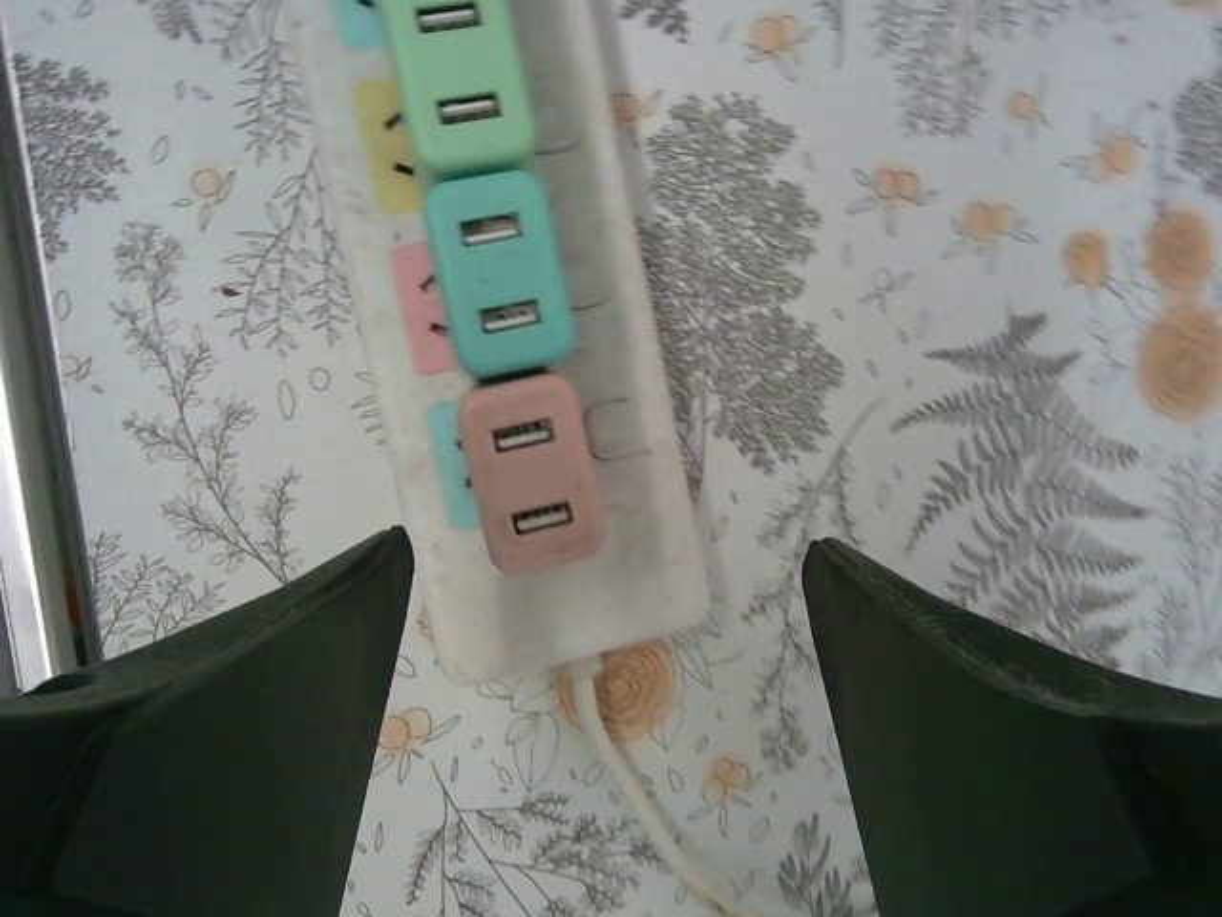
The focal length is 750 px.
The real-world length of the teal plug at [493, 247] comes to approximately 1.6 inches.
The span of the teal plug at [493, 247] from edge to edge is 1.0 inches.
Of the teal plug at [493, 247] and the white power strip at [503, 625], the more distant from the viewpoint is the white power strip.
